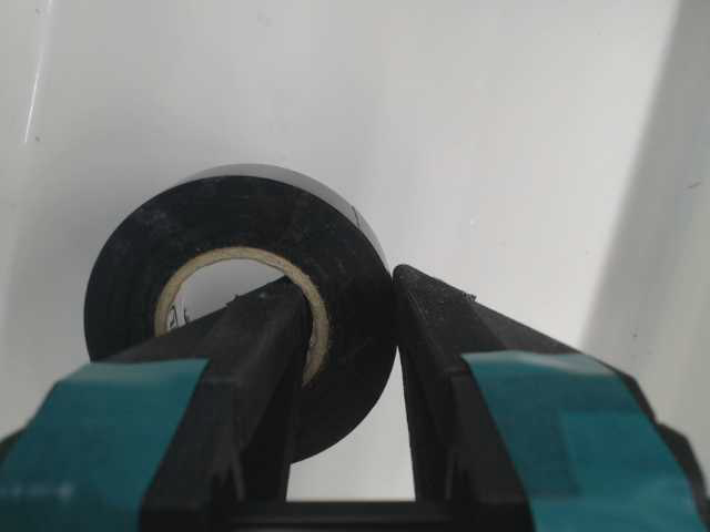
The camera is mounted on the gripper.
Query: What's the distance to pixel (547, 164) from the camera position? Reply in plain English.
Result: Roughly 18.6 cm.
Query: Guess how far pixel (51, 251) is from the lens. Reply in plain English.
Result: Close to 19.5 cm.
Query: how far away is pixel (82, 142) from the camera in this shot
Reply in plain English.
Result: Pixel (82, 142) sits about 19.1 cm away.
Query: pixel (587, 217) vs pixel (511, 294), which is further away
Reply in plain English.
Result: That's pixel (587, 217).
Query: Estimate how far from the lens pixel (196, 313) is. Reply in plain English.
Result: Pixel (196, 313) sits about 15.0 cm away.
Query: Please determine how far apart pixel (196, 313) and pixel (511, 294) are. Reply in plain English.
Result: About 6.7 cm apart.
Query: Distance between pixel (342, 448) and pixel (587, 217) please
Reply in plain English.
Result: It comes to 9.2 cm.
